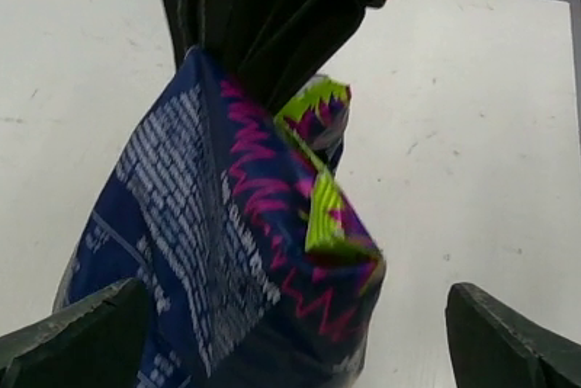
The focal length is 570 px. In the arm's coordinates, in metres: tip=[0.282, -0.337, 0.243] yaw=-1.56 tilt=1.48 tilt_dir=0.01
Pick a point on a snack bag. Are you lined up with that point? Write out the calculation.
Snack bag: at (224, 282)
Where the gripper would land if lowered straight down: (294, 294)
Gap right in the image ≈ -0.018 m
Gap up in the image ≈ 0.001 m
Image right, in the arm's axes = (cos(yaw), sin(yaw)) = (cos(-1.56), sin(-1.56)) = (0.011, -1.000)
Image up, in the arm's axes = (-sin(yaw), cos(yaw)) = (1.000, 0.011)
Move = gap right × image right + gap up × image up = -0.018 × (0.011, -1.000) + 0.001 × (1.000, 0.011) = (0.001, 0.018) m
Goal = tip + move = (0.282, -0.337) + (0.001, 0.018) = (0.283, -0.319) m
Length of the move = √(0.001² + 0.018²) = 0.018 m
Lined up (within 0.02 m)? 0.018 < 0.02, so yes
